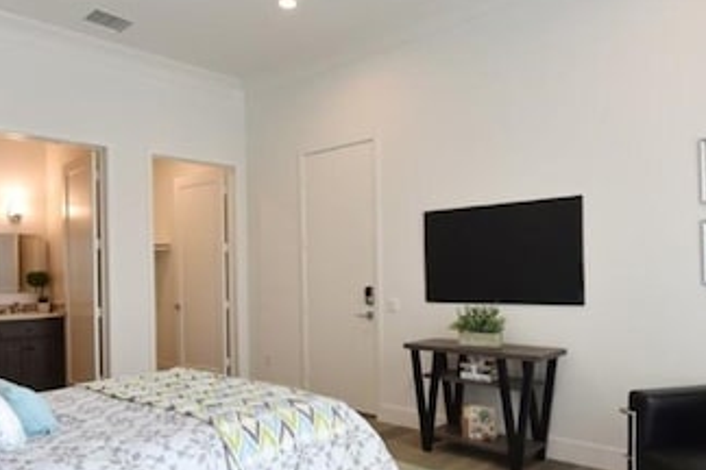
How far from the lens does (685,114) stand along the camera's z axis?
3294mm

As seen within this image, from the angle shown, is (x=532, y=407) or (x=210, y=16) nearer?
(x=532, y=407)

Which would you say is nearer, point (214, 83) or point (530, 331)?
point (530, 331)

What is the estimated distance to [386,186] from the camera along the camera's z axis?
4815 millimetres

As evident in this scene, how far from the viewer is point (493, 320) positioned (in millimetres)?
3846

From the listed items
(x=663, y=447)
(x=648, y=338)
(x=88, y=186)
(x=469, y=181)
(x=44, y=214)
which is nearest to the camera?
(x=663, y=447)

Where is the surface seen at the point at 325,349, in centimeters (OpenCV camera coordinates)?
(-23, 102, 528)

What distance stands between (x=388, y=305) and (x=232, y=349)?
1.96 meters

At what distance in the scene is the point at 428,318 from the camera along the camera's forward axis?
14.8 ft

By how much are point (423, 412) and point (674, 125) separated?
2.39 meters

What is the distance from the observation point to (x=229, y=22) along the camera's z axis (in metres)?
4.67

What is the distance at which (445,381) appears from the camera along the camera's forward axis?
164 inches

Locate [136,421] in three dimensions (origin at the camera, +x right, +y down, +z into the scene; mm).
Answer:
(-888, 776, 2489)

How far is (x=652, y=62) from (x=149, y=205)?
4019 mm

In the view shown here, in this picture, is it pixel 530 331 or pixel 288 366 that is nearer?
pixel 530 331

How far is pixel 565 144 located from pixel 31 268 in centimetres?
526

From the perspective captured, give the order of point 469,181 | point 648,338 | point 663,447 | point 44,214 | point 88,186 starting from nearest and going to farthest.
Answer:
1. point 663,447
2. point 648,338
3. point 469,181
4. point 88,186
5. point 44,214

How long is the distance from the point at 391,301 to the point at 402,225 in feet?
2.02

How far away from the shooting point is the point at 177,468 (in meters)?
2.15

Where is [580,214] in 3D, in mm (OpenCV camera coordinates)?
(1428, -121, 3696)

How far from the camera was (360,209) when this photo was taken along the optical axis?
502 centimetres

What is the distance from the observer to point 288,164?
222 inches

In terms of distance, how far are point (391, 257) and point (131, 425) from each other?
2.70 m
